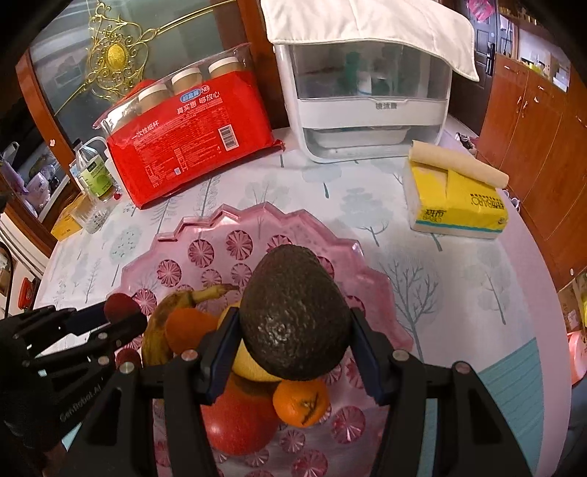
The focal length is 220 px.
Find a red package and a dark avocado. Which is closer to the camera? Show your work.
Red package: pixel (211, 124), depth ≈ 29.8 cm
Dark avocado: pixel (294, 310), depth ≈ 9.3 cm
Comparison: 9.3 < 29.8
Closer: dark avocado
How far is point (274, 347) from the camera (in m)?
0.090
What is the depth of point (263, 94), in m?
0.366
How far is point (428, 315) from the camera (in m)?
0.187
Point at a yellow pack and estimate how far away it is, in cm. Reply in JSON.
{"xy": [451, 202], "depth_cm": 19.6}
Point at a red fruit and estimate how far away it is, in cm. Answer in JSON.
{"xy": [119, 307], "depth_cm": 12.7}
